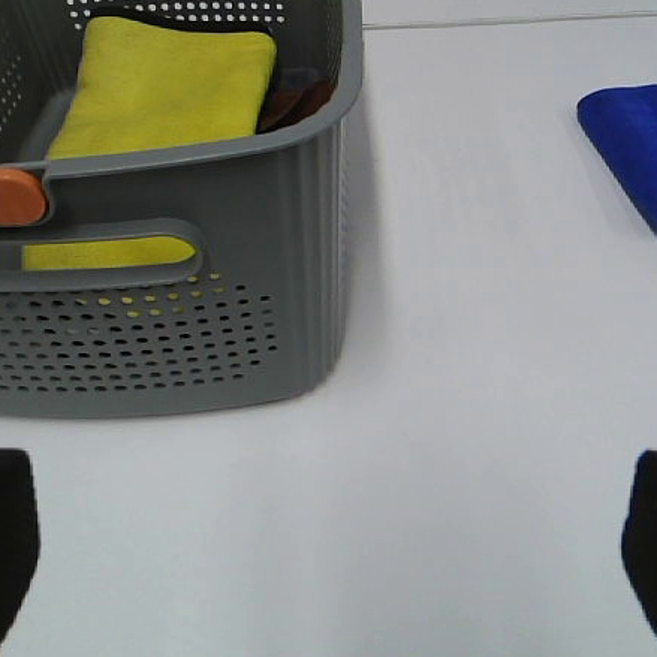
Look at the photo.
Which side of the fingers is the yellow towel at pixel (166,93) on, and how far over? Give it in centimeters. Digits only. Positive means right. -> -10.5
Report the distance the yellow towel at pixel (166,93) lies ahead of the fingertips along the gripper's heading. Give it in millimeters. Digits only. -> 407
